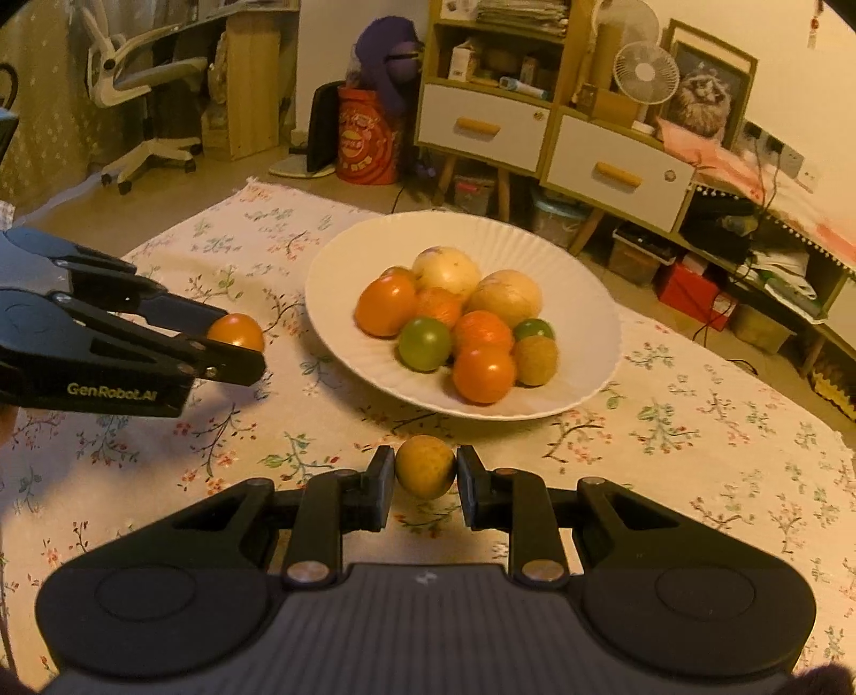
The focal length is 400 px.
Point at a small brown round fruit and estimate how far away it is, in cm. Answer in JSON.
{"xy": [426, 466], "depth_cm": 13.6}
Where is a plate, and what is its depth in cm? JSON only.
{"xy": [578, 300], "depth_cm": 27.6}
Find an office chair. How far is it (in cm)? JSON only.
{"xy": [145, 107], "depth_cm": 116.9}
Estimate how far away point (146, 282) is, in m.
0.159
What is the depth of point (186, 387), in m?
0.121
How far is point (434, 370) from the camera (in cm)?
22.5
